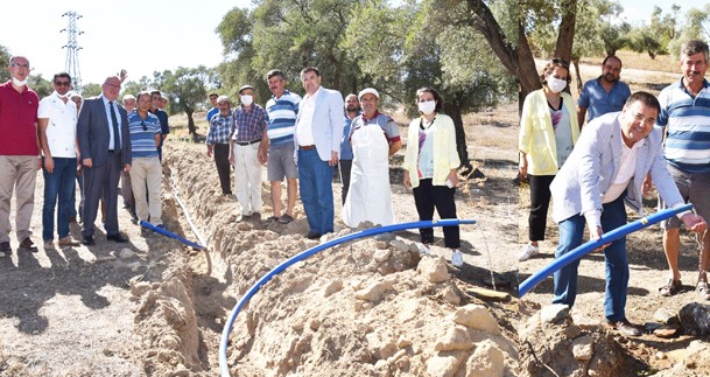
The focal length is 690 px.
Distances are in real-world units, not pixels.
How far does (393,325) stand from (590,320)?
1.32 meters

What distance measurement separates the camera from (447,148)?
6839 mm

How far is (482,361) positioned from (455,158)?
331 centimetres

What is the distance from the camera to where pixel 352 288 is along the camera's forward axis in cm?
565

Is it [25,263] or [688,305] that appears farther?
[25,263]

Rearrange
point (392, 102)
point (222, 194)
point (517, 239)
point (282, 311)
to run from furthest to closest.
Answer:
point (392, 102) > point (222, 194) > point (517, 239) > point (282, 311)

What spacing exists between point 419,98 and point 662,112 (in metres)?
2.27

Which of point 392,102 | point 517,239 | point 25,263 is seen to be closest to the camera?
point 25,263

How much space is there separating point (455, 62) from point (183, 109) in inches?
1288

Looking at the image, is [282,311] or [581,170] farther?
[282,311]

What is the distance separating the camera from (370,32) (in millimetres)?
15768

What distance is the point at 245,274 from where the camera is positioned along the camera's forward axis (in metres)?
7.24

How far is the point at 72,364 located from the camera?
15.2ft

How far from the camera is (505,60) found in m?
11.9

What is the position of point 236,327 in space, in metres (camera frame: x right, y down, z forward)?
(-1.15, 1.34, 6.61)

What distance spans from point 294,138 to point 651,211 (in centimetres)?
561

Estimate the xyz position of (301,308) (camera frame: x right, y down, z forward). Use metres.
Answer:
(-0.45, 1.01, 5.75)

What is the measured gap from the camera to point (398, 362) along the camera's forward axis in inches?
171

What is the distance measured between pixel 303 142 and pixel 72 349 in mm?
3584

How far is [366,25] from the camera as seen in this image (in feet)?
52.3

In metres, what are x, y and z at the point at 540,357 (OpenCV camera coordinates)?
(1.08, 0.98, 3.98)

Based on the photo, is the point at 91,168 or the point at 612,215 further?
the point at 91,168

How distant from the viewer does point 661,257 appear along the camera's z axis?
743 cm
